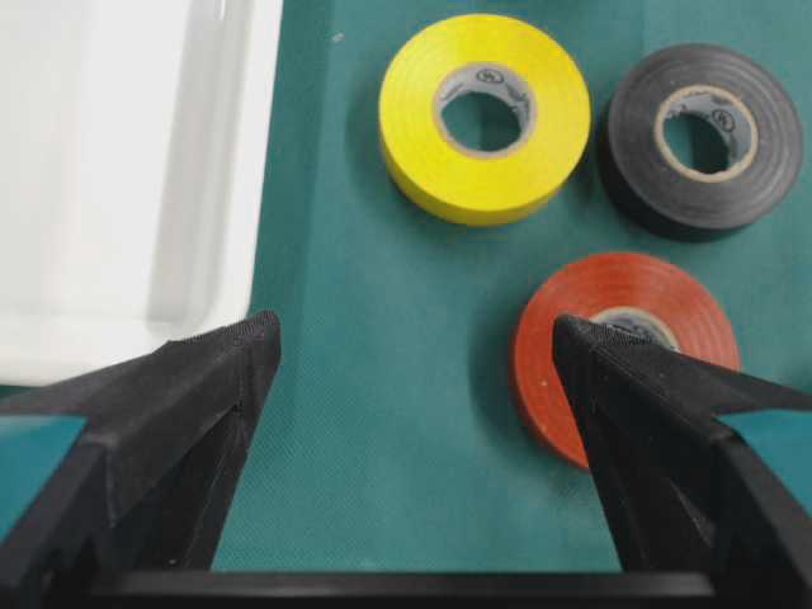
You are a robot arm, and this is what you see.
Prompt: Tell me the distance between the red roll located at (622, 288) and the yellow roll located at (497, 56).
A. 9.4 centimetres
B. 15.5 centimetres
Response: A

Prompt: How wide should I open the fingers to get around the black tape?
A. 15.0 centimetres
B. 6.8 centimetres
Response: B

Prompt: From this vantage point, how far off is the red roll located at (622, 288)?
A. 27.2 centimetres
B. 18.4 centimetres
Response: A

